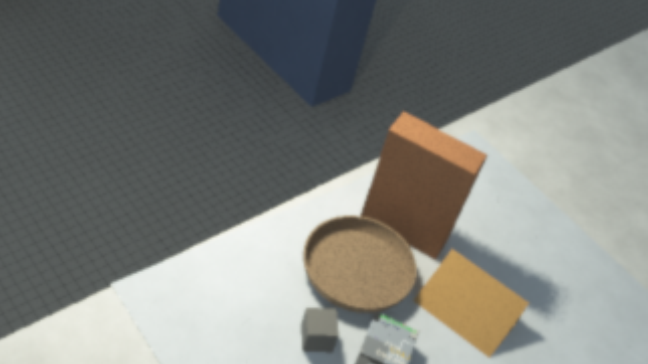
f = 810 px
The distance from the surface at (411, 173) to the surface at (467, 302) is 17 centimetres.
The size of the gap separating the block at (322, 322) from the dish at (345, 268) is 2 centimetres.
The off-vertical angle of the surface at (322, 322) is 90°.
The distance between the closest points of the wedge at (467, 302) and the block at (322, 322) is 11 centimetres.
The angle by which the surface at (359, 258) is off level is 0°.
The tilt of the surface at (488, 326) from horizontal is 30°.
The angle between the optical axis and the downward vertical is 44°.
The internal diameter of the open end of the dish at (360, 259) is 13 centimetres.
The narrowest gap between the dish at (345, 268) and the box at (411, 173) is 1 centimetre.
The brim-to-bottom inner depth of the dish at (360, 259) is 2 centimetres.
